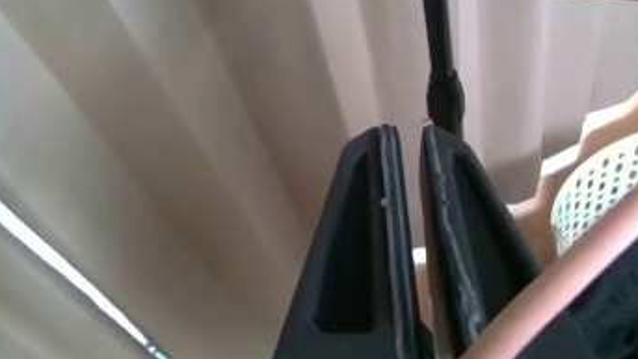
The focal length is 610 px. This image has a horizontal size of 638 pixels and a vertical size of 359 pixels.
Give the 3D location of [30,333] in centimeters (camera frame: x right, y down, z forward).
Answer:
(-36.5, 19.7, 79.5)

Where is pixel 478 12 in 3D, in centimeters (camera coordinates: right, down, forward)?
(24.8, -25.9, 91.9)

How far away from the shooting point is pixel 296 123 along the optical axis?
33.68 inches

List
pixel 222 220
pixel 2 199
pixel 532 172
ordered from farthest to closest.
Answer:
pixel 532 172 → pixel 222 220 → pixel 2 199

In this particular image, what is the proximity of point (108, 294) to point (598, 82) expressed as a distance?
105.8 centimetres

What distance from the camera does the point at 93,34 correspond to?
0.625 meters

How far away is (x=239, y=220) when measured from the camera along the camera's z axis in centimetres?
88.3

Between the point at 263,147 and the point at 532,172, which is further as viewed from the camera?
the point at 532,172

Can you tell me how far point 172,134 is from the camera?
745mm

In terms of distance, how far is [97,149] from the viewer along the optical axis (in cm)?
72.3

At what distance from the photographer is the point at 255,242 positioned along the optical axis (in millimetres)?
931

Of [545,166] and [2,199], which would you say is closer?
[2,199]

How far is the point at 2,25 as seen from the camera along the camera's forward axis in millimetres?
584

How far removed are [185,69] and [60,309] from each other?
0.356 meters

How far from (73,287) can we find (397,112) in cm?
53.2

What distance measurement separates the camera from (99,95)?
68.4cm

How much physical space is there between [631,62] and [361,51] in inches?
31.96

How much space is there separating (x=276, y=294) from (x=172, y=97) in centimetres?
47.2

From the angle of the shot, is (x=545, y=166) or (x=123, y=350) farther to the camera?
(x=545, y=166)

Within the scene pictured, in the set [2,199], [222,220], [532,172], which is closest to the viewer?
[2,199]

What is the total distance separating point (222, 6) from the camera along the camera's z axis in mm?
695

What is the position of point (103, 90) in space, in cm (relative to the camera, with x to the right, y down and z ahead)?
(-23.4, -9.8, 67.9)

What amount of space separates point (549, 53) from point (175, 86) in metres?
0.711
